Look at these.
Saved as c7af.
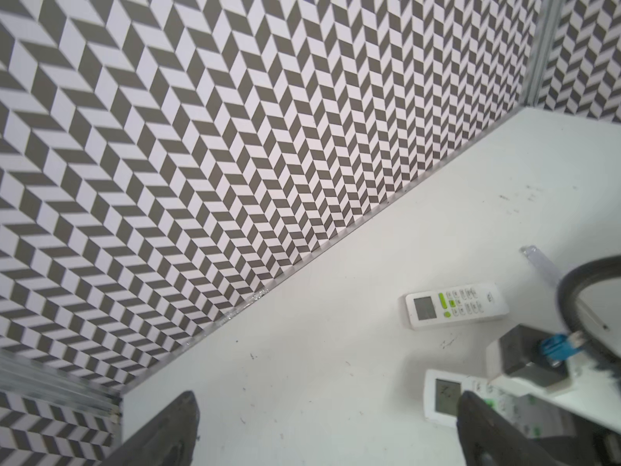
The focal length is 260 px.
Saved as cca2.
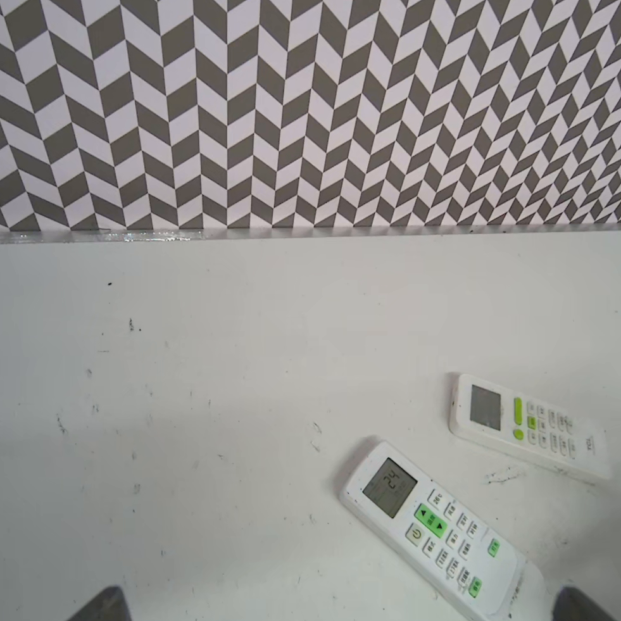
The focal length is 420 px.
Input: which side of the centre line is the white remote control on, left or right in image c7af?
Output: right
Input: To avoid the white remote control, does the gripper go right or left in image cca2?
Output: left
